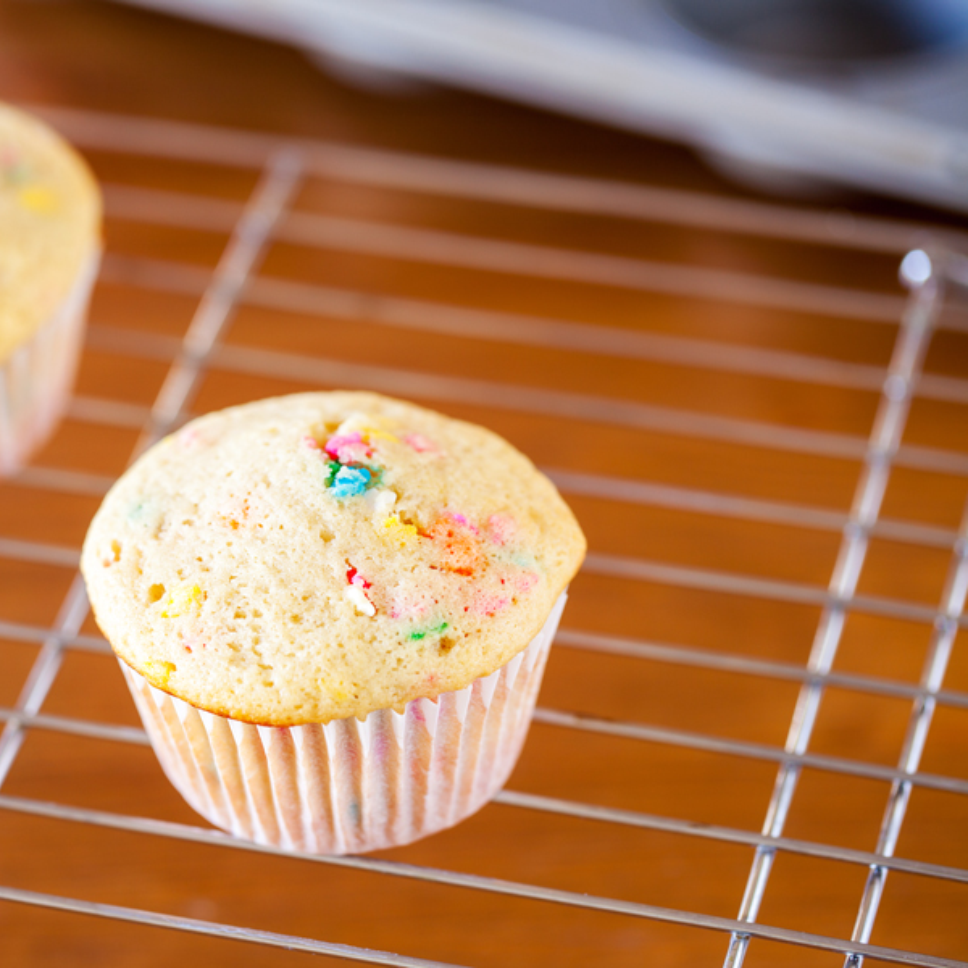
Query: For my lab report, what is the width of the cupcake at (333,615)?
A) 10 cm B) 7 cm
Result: B
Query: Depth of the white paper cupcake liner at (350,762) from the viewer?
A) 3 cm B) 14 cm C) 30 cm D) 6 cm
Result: C
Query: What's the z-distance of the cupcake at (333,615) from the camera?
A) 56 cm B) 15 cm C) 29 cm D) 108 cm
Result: C
